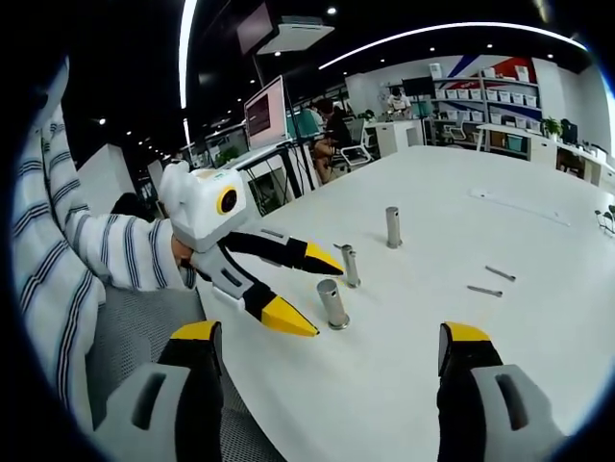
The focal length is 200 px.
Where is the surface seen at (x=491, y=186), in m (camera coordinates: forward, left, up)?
(0.403, -0.469, 0.138)

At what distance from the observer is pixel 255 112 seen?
727mm

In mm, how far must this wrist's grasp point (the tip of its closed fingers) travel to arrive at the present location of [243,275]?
85

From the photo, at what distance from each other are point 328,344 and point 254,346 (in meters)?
0.094

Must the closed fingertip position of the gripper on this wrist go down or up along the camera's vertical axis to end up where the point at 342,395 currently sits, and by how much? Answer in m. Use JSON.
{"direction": "down", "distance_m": 0.086}

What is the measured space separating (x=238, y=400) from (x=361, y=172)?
0.729 metres

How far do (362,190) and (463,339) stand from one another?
51.9 cm

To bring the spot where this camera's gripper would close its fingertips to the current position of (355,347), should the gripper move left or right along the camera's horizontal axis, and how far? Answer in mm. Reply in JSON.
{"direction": "right", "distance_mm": 32}

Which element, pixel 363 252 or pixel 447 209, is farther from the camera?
pixel 447 209

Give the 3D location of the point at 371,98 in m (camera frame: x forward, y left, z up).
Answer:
(4.591, -1.402, 3.798)

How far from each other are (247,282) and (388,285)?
179 mm

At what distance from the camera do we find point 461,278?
220mm

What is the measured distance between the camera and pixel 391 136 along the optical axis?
297.6 cm

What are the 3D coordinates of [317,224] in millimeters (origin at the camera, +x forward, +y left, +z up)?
(449, 6, 26)

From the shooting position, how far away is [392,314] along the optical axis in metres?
0.214

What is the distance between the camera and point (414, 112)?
10.443 ft

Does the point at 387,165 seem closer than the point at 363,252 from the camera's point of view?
No

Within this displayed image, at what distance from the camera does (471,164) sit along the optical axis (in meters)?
0.575

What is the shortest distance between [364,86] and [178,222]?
6212 mm

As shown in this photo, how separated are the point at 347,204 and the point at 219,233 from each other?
370 millimetres

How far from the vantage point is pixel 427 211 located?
383mm

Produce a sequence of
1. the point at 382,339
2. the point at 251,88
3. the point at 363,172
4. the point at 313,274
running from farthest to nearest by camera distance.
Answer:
the point at 251,88
the point at 363,172
the point at 313,274
the point at 382,339

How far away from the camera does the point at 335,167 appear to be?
2.426m

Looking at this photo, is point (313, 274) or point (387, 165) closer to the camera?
point (313, 274)

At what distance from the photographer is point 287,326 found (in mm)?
139

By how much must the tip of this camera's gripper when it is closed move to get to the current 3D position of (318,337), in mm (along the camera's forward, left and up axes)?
(89, 6, -53)

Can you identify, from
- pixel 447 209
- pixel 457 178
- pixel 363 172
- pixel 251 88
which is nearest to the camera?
pixel 447 209
